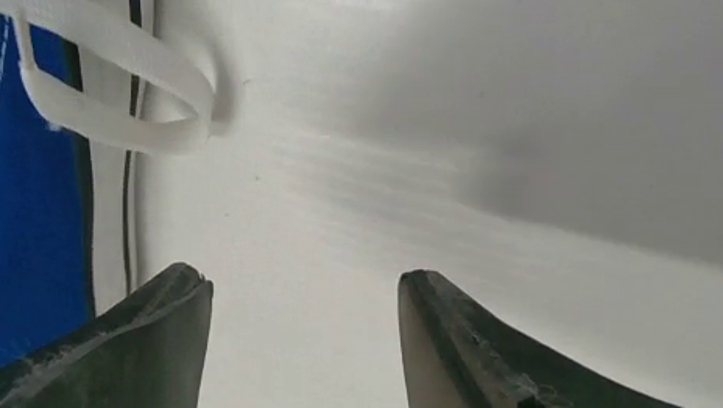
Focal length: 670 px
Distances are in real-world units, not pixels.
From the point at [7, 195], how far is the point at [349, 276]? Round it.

10 cm

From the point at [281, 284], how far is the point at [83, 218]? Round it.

7 cm

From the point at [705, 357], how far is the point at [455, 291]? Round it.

8 cm

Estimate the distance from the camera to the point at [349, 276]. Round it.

20 cm

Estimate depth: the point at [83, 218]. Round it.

20 cm

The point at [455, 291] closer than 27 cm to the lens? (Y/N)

Y

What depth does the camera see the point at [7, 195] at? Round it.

18 cm

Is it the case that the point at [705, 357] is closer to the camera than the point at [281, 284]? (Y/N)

Y

